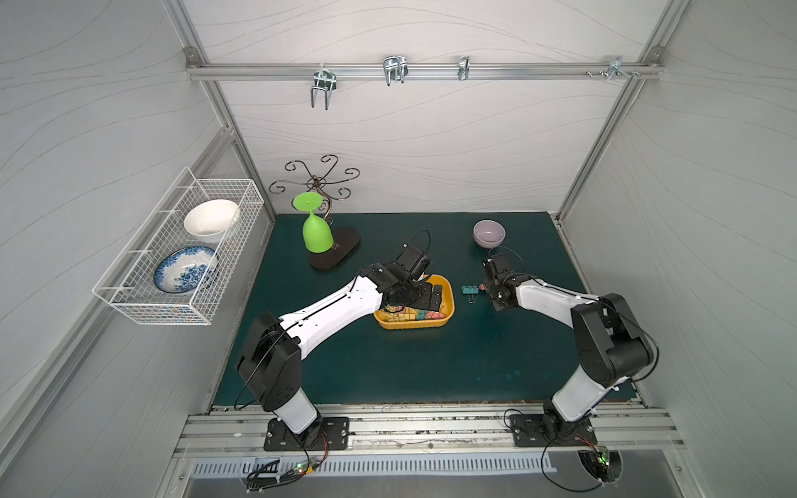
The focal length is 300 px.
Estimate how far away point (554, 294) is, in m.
0.596
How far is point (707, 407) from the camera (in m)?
0.681
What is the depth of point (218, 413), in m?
0.802
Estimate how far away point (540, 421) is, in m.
0.756
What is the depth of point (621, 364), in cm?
47.5
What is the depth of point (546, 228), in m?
1.218
